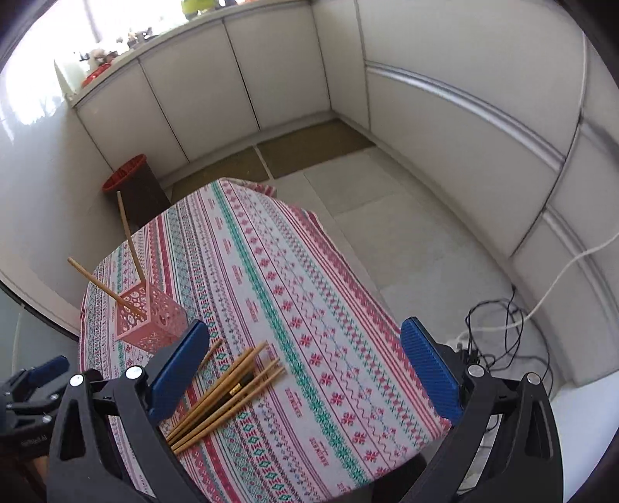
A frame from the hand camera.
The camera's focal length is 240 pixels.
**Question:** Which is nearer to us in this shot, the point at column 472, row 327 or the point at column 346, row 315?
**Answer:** The point at column 346, row 315 is closer.

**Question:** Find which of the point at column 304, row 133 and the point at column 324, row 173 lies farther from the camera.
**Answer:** The point at column 304, row 133 is further.

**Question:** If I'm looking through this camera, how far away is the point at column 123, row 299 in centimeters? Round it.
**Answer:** The point at column 123, row 299 sits about 28 cm away.

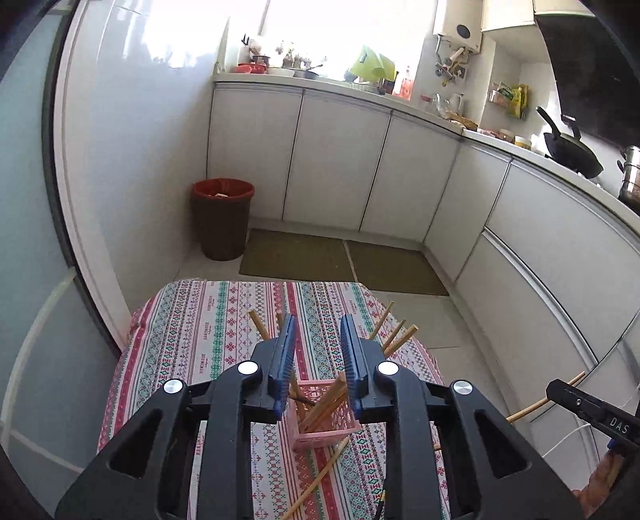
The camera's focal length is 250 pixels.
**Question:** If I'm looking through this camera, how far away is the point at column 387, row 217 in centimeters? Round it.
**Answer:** The point at column 387, row 217 sits about 126 cm away.

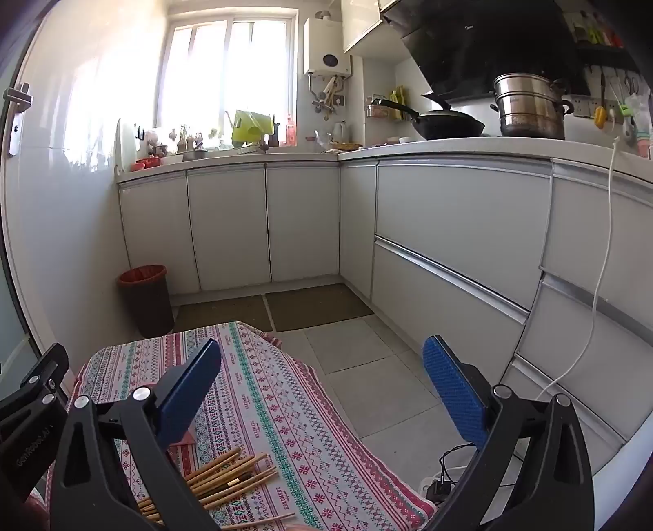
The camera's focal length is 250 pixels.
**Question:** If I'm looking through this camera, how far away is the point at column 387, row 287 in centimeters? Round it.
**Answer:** The point at column 387, row 287 sits about 102 cm away.

